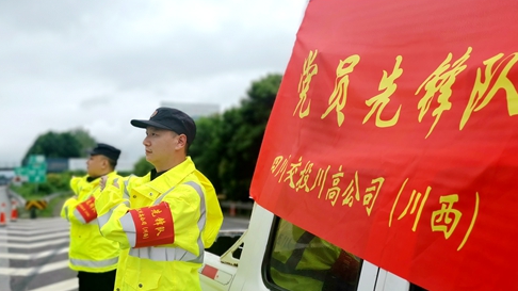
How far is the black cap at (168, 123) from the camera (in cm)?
205.0
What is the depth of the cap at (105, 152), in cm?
350.0
